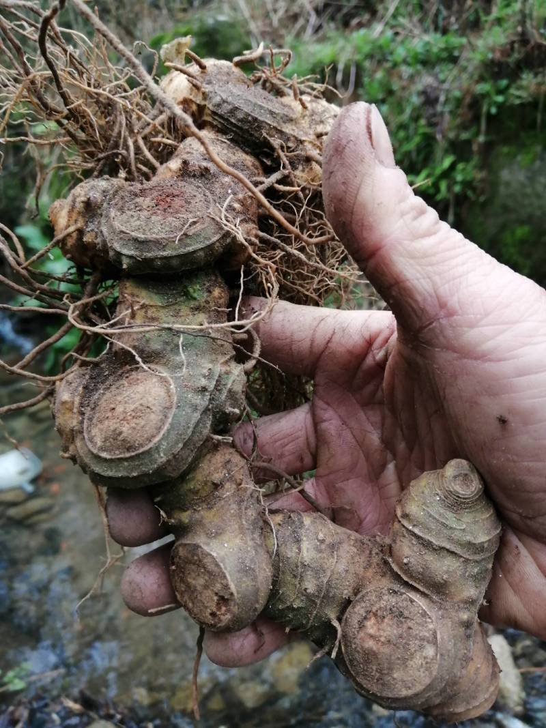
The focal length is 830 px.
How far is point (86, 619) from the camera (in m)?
0.816
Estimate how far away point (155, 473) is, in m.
0.426
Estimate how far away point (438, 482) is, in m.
0.452
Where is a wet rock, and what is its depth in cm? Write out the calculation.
Location: (508, 677)
Opposite edges: (498, 634), (516, 715)
Span in the image = sqrt((516 - 498)**2 + (715 - 634)**2) = 83 px
True span ~ 7.0 cm
Distance from the camera = focal length * true span / span in the image = 830 * 7.0 / 83 = 70.0 cm
